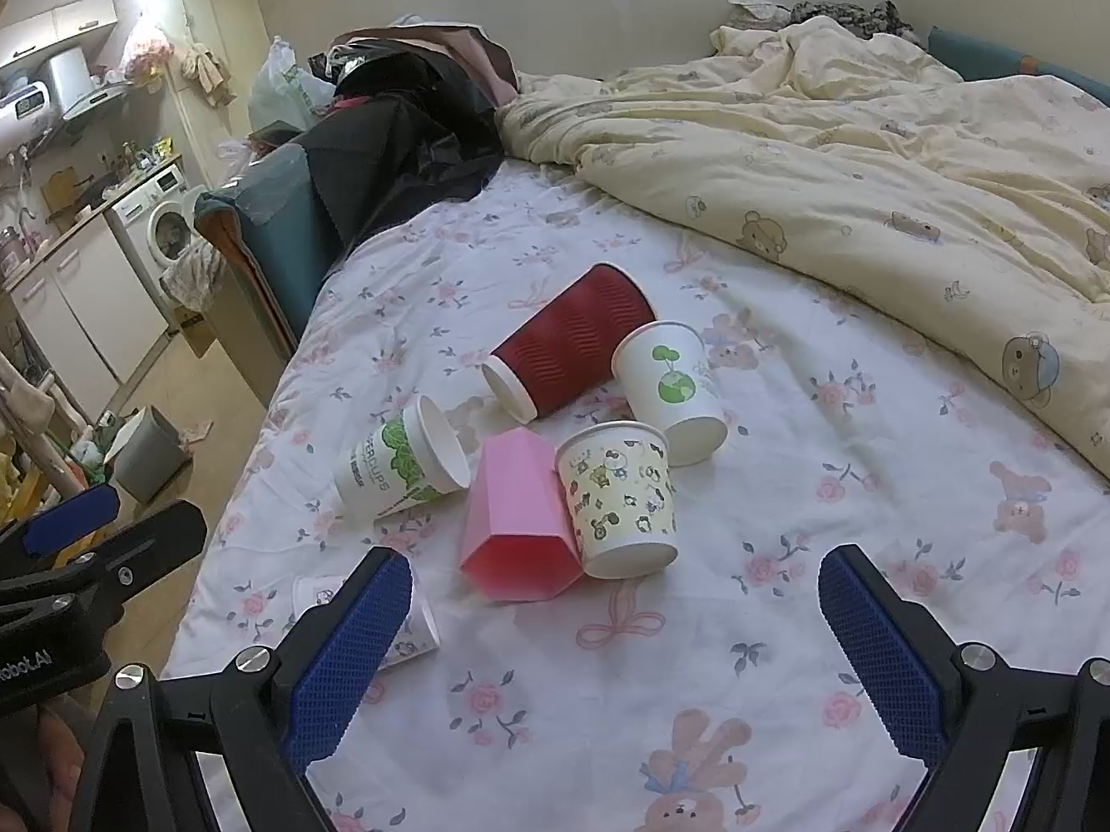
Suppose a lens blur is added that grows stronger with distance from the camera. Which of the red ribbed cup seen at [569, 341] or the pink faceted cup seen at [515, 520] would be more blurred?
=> the red ribbed cup
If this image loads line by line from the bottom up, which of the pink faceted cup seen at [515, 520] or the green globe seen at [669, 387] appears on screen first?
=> the pink faceted cup
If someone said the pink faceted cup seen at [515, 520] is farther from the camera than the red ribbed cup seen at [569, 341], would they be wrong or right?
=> wrong
